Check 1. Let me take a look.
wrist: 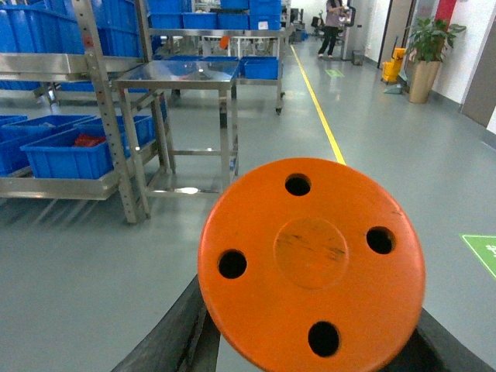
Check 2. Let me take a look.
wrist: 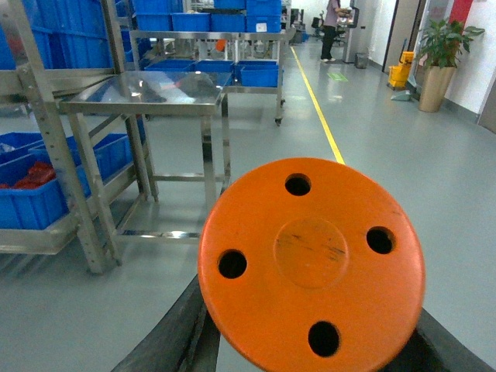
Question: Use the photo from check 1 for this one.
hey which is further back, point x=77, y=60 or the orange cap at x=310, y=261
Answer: point x=77, y=60

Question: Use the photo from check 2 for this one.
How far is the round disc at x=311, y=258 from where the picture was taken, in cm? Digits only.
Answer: 6.5

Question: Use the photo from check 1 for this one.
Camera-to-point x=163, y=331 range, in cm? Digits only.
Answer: 6.7

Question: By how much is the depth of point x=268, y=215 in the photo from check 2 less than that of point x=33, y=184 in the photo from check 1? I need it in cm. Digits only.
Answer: 140.0

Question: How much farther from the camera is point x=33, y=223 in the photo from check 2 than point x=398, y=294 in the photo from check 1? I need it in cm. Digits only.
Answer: 106.4

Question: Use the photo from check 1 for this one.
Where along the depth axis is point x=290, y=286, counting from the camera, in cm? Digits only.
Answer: 6.5

